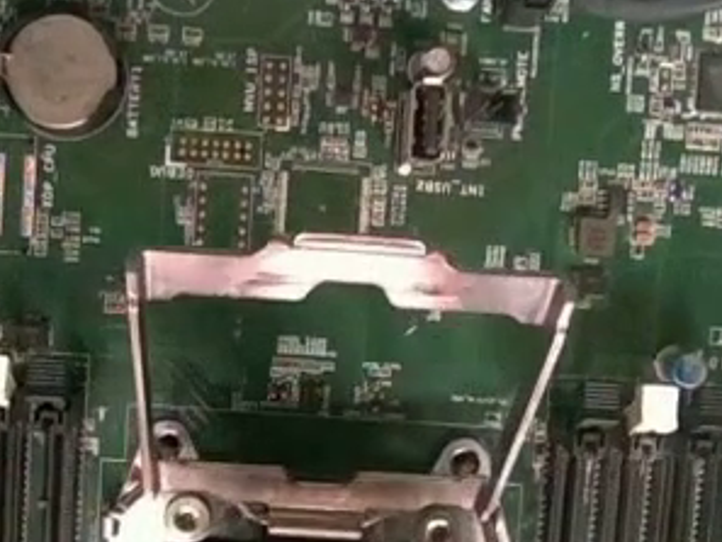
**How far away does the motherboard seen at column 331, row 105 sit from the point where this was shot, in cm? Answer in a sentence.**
The motherboard seen at column 331, row 105 has a depth from the camera of 18.3 cm.

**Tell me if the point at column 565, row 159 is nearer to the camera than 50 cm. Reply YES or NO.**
YES

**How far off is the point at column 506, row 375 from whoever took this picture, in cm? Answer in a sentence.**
The estimated depth of the point at column 506, row 375 from the camera is 18.6 cm.

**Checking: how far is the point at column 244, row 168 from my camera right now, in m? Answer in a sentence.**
The camera sees the point at column 244, row 168 at a depth of 0.182 m.

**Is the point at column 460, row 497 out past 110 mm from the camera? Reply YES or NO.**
YES

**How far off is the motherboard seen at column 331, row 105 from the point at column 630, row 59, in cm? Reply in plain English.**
Straight-line distance, the point at column 630, row 59 to the motherboard seen at column 331, row 105: 5.8 cm.

